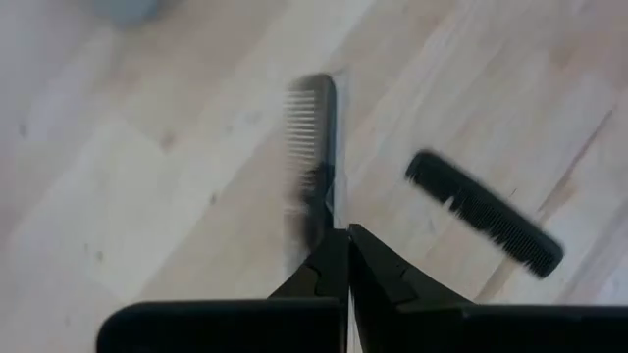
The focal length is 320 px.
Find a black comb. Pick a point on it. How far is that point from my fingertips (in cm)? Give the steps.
Where the fingertips would meet: at (346, 235), depth ~ 11.0 cm
Black comb: at (476, 206), depth ~ 22.5 cm
Ahead = object depth - fingertip depth = 22.5 - 11.0 = 11.5 cm
Right of the fingertips ~ 10.4 cm
Down from the fingertips ~ 0.0 cm
Distance = sqrt(ahead**2 + right**2 + down**2) = sqrt(11.5**2 + 10.4**2 + 0.0**2) = 15.5 cm
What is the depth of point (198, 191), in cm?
21.9
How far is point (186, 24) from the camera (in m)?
0.224
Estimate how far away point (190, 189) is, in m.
0.219
